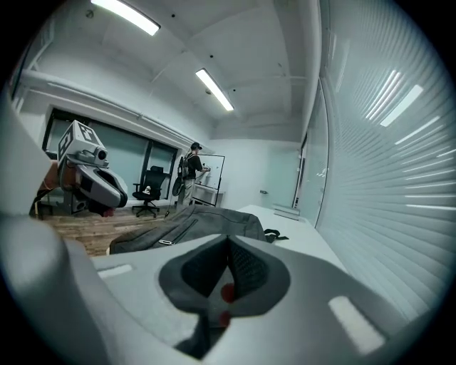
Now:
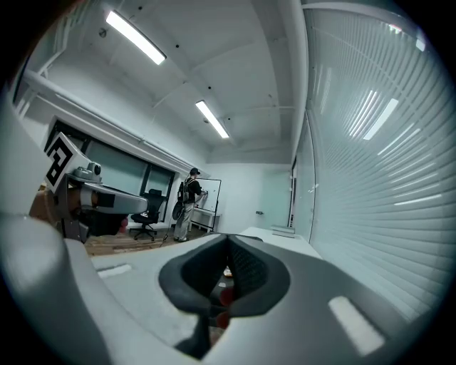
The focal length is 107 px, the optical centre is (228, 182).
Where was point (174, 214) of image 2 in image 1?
[174, 191]
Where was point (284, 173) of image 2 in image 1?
[293, 152]
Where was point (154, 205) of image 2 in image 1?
[156, 182]
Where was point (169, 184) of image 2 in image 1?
[172, 161]
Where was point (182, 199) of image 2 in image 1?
[182, 174]
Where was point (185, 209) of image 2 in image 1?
[185, 186]
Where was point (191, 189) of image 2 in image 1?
[191, 164]
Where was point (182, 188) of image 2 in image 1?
[181, 163]
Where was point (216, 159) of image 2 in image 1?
[220, 134]
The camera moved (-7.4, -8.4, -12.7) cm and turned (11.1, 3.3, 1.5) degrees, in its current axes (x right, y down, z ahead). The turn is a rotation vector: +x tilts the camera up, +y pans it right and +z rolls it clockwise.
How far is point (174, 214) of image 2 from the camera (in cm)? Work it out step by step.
In image 1: (174, 191)
Lens distortion: too large to triangulate
Estimated depth ≈ 230.0 cm
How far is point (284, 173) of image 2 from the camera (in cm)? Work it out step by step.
In image 1: (293, 152)
Lens distortion: too large to triangulate
Estimated depth ≈ 302.6 cm
